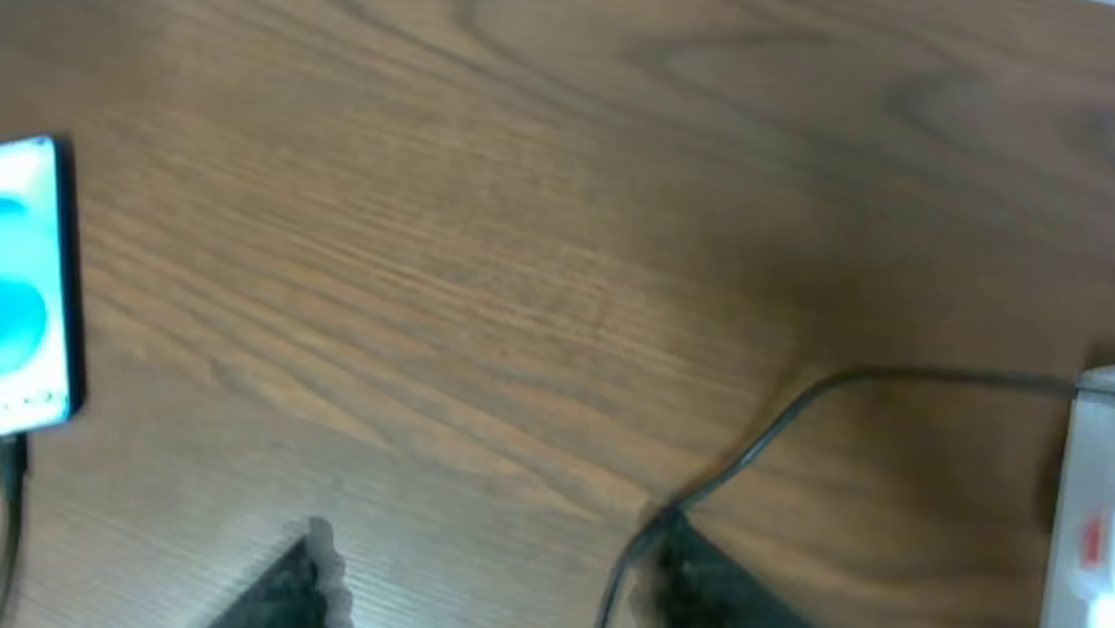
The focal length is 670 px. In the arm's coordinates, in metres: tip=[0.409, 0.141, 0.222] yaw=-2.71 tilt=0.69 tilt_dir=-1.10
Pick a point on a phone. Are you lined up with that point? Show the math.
Phone: pixel (3, 211)
Spot straight below the gripper: (491, 539)
Offset right in the picture ≈ -0.259 m
Offset up in the picture ≈ 0.166 m
Picture right, in the arm's axes = (cos(yaw), sin(yaw)) = (cos(-2.71), sin(-2.71)) = (-0.908, -0.418)
Picture up, in the arm's axes = (-sin(yaw), cos(yaw)) = (0.418, -0.908)
Move = offset right · picture right + offset up · picture up = -0.259 · (-0.908, -0.418) + 0.166 · (0.418, -0.908) = (0.305, -0.042) m
Goal = tip + move = (0.409, 0.141) + (0.305, -0.042) = (0.714, 0.099) m
Distance to move = √(0.305² + (-0.042)²) = 0.308 m
Lined up (within 0.02 m)? 0.308 ≥ 0.02, so no
